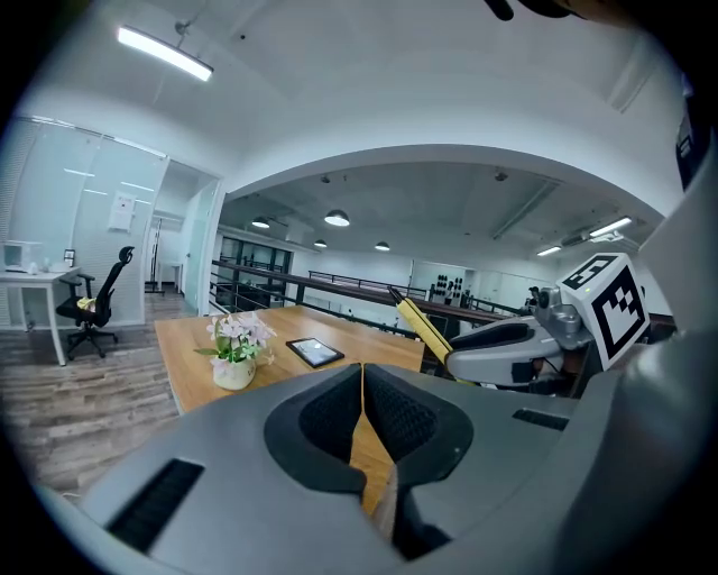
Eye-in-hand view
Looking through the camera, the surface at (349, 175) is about 323cm away.
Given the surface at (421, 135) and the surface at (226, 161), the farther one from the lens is the surface at (226, 161).
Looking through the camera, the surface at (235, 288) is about 220cm away.
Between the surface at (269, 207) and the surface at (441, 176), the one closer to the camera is the surface at (441, 176).
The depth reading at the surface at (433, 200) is 352cm.
